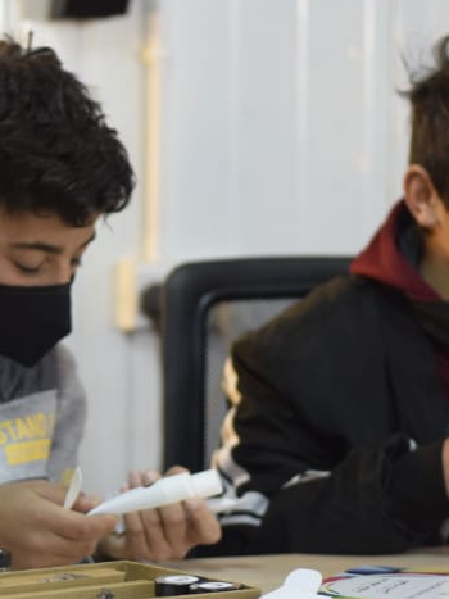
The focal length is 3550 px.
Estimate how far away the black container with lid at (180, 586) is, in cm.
306.8
